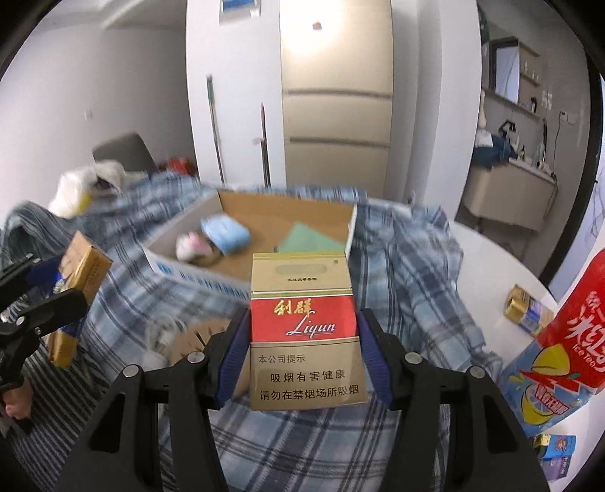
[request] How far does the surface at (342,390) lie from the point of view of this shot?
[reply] The depth is 9.4 centimeters.
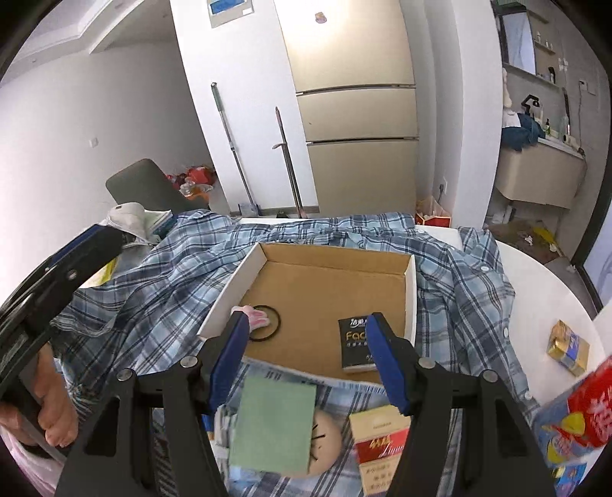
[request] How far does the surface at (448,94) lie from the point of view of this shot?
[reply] The depth is 87.0 centimeters.
